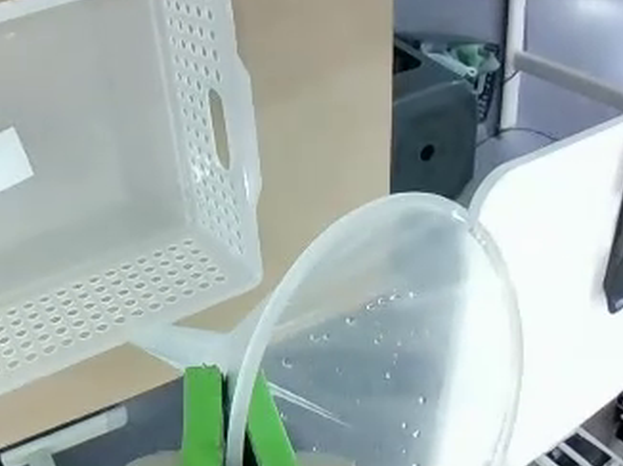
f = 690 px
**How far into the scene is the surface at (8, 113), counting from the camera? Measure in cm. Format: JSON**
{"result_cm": 37.7}

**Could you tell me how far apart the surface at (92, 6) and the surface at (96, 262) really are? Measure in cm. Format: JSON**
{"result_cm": 17.6}

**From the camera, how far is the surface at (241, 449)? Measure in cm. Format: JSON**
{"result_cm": 12.2}

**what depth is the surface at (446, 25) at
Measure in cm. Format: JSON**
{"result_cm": 175.3}

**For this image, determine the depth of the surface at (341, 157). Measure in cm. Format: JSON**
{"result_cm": 55.1}

